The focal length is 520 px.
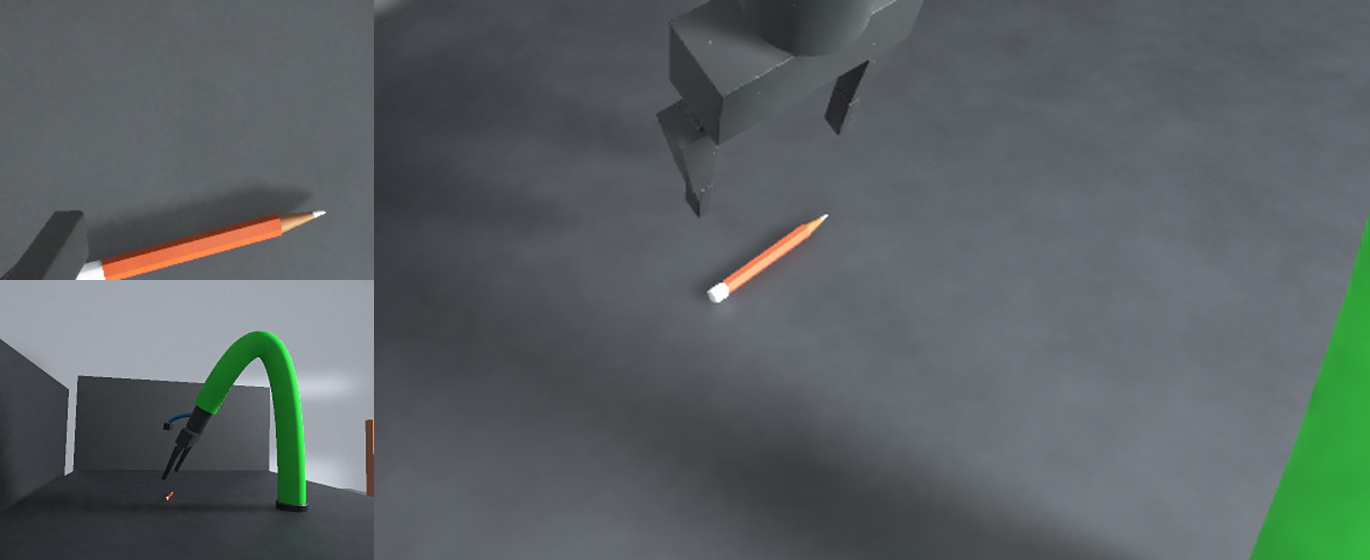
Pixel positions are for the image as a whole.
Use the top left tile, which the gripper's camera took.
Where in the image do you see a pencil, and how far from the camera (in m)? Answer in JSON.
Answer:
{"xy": [188, 248], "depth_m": 0.211}

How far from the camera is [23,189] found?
0.723 ft

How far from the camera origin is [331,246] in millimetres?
223

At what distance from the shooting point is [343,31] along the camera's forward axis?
242 mm

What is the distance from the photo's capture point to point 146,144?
227 mm

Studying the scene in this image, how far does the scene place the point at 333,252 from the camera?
222 mm

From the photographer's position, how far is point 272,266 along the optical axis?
0.721ft

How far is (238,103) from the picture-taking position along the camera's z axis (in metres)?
0.232

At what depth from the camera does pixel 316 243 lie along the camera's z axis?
0.730 ft

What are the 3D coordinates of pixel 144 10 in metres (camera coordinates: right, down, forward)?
(-0.019, -0.059, 0.238)
